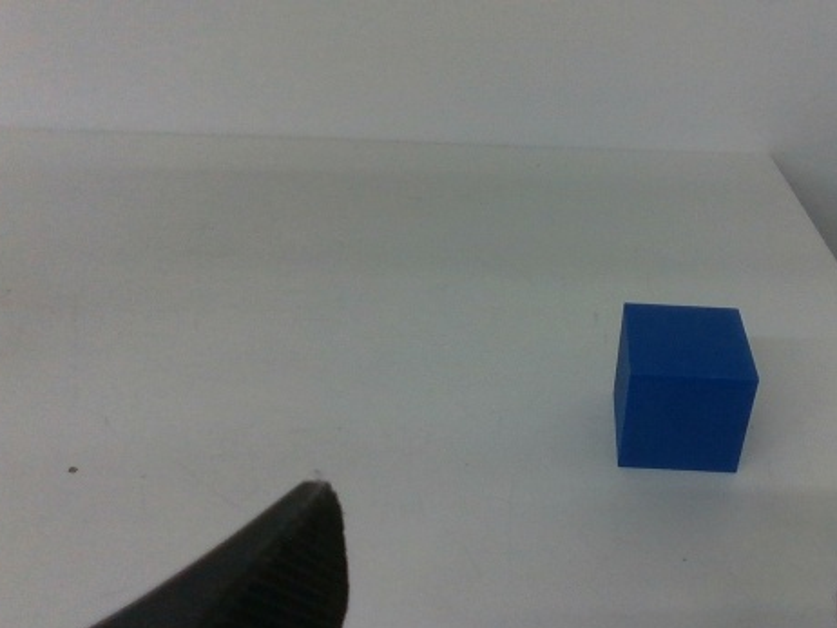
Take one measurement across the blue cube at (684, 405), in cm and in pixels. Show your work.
Physical size: about 6.7 cm
Endpoints: (681, 468), (691, 306)
Size in pixels = sqrt((691 - 681)^2 + (468 - 306)^2) = 162 px
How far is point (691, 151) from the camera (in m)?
0.625
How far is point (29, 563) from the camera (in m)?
0.280
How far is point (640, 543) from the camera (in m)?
0.301
